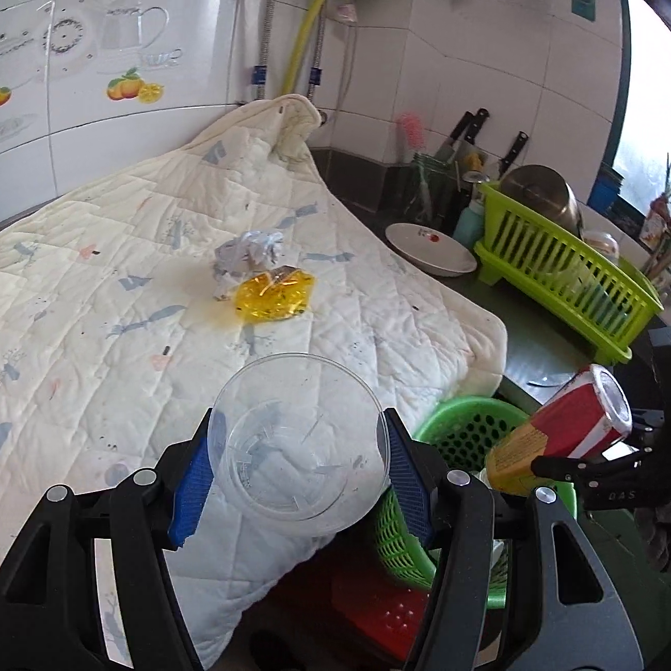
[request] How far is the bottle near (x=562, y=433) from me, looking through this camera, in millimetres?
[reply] roughly 168 millimetres
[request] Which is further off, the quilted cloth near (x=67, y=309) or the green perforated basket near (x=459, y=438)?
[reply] the green perforated basket
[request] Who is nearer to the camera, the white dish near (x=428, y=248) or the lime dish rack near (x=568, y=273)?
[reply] the lime dish rack
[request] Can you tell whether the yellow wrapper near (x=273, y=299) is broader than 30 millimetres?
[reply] yes
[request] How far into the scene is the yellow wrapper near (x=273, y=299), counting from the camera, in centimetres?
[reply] roughly 35.0 centimetres
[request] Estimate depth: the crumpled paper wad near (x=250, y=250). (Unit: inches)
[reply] roughly 13.8 inches
